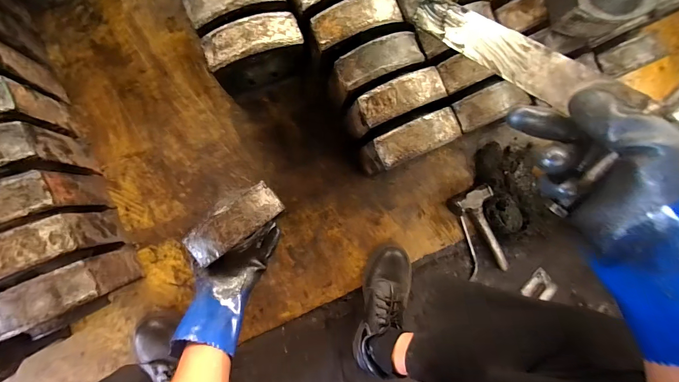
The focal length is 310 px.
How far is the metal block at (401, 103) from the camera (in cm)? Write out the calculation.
Opposite edges: (346, 123), (440, 78)
Real size parallel to the image plane ≈ 18.7 cm
Size in pixels = √((440 − 346)² + (123 − 78)²) = 104 px
Distance from the camera = focal length × real size / size in pixels = 310 × 18.7 / 104 = 55.7 cm
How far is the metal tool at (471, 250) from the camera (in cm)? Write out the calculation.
Opposite edges: (463, 214), (474, 281)
Real size parallel to the image plane ≈ 16.2 cm
Size in pixels = √((474 − 463)² + (281 − 214)²) = 68 px
Distance from the camera = focal length × real size / size in pixels = 310 × 16.2 / 68 = 73.9 cm
